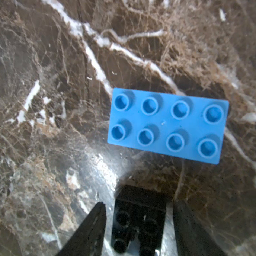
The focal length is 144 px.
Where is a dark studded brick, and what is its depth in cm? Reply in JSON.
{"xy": [140, 217], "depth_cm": 8.7}
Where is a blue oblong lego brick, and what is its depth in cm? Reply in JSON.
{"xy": [167, 126], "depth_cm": 8.0}
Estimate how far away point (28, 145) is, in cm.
12.4
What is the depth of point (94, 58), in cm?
10.7
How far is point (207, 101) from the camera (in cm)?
7.5
